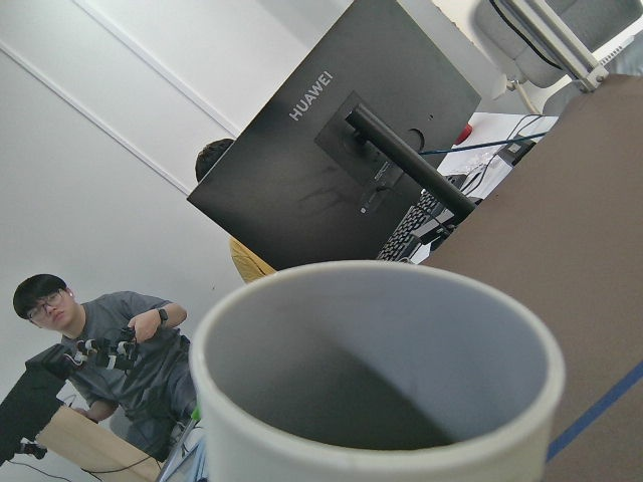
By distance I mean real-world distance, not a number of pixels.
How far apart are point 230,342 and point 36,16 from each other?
2843 mm

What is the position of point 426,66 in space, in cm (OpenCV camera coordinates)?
(19.9, -33.1, 88.9)

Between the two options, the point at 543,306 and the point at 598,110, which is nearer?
the point at 543,306

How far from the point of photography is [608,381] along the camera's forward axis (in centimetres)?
35.1

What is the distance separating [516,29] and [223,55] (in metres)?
2.062

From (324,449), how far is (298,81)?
0.778m

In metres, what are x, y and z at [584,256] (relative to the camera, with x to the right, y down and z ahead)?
(0.258, 0.017, 0.459)

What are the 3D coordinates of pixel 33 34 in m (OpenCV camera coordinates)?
(-1.459, -1.035, 2.333)

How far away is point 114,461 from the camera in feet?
4.990

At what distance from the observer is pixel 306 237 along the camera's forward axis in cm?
79.4

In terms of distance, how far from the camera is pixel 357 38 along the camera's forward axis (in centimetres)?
83.3

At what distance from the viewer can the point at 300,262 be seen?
0.793m

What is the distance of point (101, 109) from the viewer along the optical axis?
2448 millimetres

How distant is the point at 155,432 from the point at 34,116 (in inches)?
68.43

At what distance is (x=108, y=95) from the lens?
2.434 metres

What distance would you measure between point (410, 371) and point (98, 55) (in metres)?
2.712

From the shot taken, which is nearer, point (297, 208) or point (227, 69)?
point (297, 208)

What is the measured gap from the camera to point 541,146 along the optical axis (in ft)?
2.196

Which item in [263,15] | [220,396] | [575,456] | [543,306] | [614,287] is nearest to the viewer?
[220,396]

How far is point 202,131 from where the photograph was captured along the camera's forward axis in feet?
8.263

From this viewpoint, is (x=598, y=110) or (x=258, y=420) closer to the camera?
(x=258, y=420)

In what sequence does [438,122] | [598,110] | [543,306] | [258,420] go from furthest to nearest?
1. [438,122]
2. [598,110]
3. [543,306]
4. [258,420]
